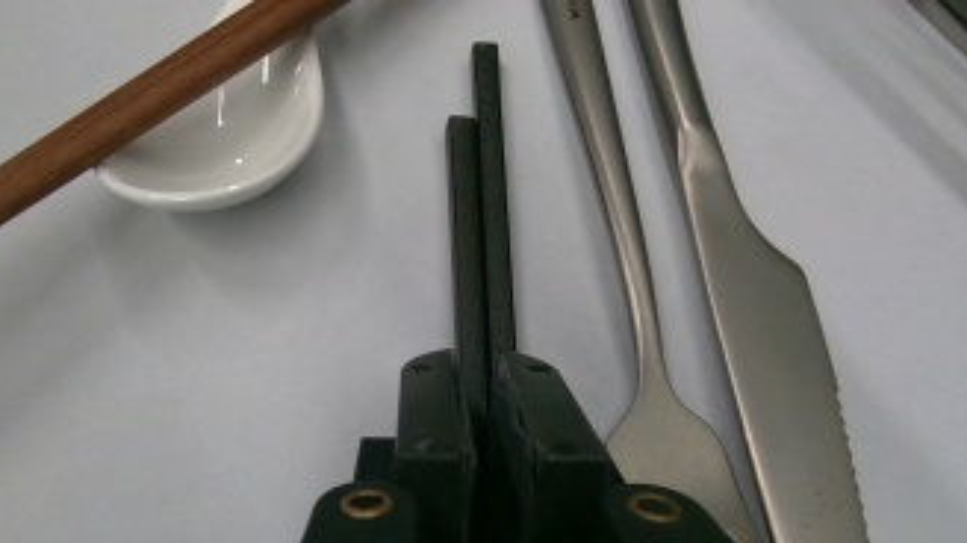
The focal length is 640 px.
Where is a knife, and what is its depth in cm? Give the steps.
Location: (779, 373)
Edge pixels: (715, 318), (809, 293)
Size in the image = √((809 − 715)² + (318 − 293)²) = 97 px
Real size ≈ 1.9 cm
Depth = focal length × real size ÷ size in the image = 640 × 1.9 ÷ 97 = 12.5 cm
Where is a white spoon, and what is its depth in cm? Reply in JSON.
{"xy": [225, 149], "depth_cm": 12.5}
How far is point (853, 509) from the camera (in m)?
0.106
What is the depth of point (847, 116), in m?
0.143
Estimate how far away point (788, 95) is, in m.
0.146
